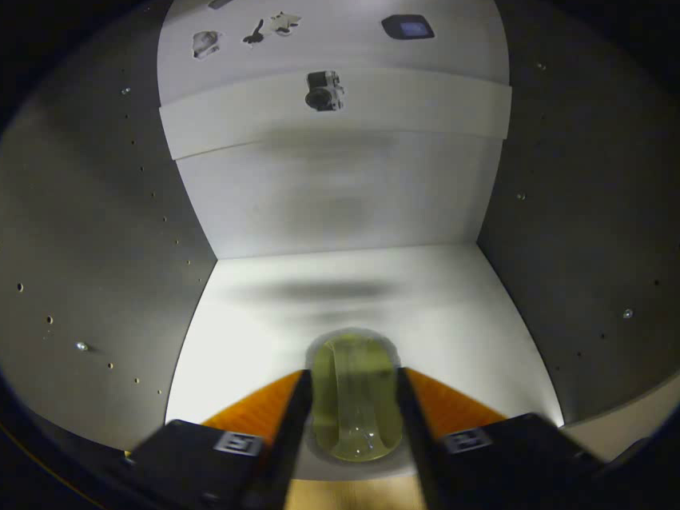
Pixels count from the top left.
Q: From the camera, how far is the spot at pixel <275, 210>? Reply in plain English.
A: Along the camera's viewing axis, the spot at pixel <275, 210> is 268 mm out.
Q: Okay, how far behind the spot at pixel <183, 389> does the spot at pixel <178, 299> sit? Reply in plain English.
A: Measured from the camera, the spot at pixel <178, 299> sits behind the spot at pixel <183, 389> by 54 mm.
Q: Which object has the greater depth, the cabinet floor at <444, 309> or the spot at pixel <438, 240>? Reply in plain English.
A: When the cabinet floor at <444, 309> and the spot at pixel <438, 240> are compared by camera distance, the farther is the spot at pixel <438, 240>.
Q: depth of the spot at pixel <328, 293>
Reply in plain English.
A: The range from the camera to the spot at pixel <328, 293> is 255 mm.
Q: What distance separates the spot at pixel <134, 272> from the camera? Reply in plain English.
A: The estimated depth of the spot at pixel <134, 272> from the camera is 165 mm.
